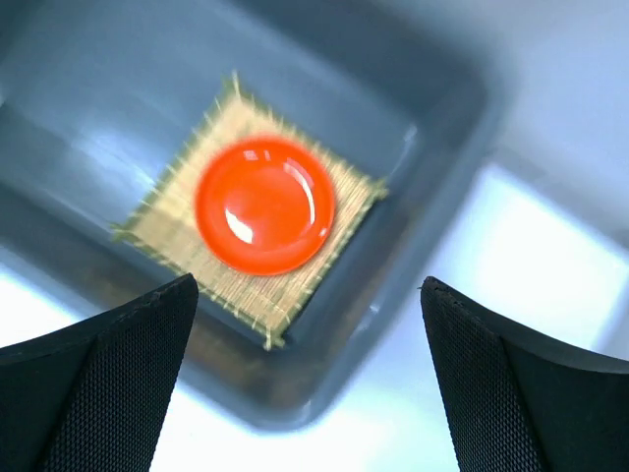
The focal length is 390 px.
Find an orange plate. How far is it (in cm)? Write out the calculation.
Position in the image: (265, 204)
Edge pixels: (215, 255), (313, 157)
Apparent span = √((313 − 215)² + (255 − 157)²) = 139 px
Physical span ≈ 15.6 cm
Distance from the camera = focal length × physical span ÷ apparent span = 390 × 15.6 ÷ 139 = 43.8 cm
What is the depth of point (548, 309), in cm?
49.3
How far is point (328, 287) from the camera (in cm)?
43.7
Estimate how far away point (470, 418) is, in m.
0.098
